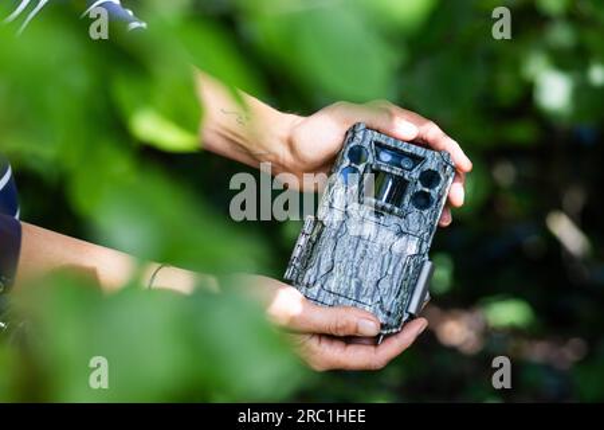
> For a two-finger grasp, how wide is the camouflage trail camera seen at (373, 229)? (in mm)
about 82 mm
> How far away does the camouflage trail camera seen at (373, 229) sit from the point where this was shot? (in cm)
about 112.8 cm
